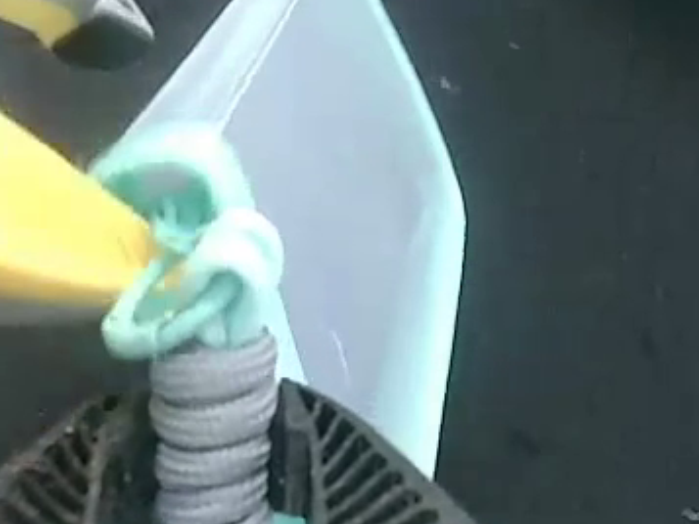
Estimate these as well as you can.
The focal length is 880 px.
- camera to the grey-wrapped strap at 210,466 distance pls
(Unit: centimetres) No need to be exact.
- It's about 12 centimetres away.
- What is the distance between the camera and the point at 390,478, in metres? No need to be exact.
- 0.11 metres, roughly.
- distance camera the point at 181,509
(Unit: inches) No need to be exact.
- 5 inches.
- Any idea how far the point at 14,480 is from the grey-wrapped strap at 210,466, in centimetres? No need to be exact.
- My estimate is 3 centimetres.
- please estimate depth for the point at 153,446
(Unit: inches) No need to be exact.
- Somewhere near 5 inches.
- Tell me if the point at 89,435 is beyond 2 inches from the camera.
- yes
